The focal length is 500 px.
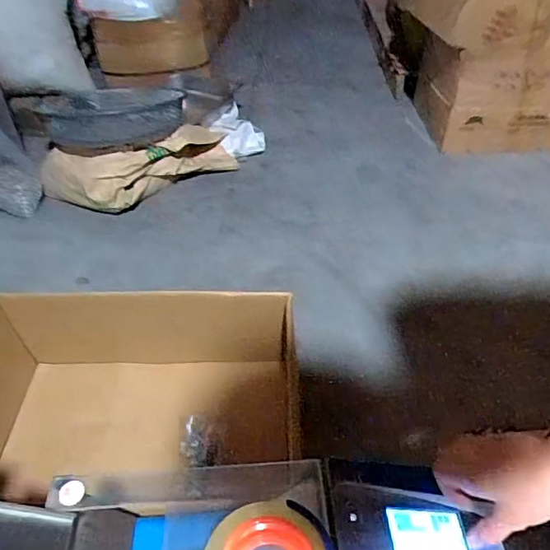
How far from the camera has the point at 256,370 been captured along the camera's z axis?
1000 mm

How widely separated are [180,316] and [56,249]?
0.534 m

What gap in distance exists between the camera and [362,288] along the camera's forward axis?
4.160 feet

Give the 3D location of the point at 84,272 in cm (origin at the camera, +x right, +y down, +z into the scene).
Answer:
(-47.3, -0.5, 125.2)

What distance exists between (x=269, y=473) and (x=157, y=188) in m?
0.858

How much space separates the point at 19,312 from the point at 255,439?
18.95 inches

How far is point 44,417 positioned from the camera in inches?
36.75

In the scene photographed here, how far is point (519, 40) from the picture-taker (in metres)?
1.377

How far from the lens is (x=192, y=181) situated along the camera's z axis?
1.478m

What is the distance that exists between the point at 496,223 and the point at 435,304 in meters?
0.318

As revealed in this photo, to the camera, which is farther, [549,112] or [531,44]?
[549,112]

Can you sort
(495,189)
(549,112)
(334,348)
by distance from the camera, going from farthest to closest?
1. (549,112)
2. (495,189)
3. (334,348)

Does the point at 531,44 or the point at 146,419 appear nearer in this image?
the point at 146,419

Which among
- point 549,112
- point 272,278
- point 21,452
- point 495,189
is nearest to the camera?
point 21,452

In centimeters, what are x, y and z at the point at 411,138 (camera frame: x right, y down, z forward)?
(42.4, -42.4, 157.2)

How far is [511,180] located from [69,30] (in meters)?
1.319

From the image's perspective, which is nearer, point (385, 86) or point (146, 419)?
point (146, 419)

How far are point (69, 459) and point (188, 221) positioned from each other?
667 millimetres

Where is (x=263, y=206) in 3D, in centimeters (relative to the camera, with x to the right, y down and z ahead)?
(-3.1, -19.3, 142.0)

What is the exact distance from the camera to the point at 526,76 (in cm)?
146.2

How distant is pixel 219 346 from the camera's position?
0.991 m

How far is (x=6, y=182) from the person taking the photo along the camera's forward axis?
1.320m

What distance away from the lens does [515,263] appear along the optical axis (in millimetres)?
1300
